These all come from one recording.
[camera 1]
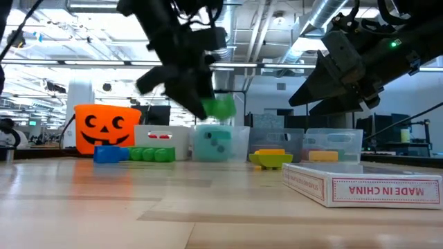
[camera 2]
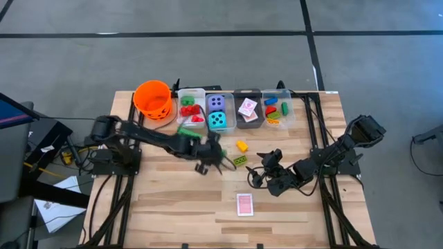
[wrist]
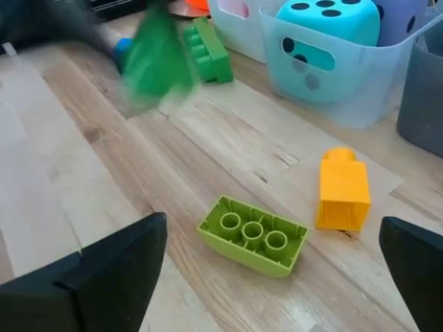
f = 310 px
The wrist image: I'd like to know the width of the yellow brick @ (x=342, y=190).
about 3.2 centimeters

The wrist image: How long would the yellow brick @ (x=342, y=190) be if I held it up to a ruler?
about 6.1 centimeters

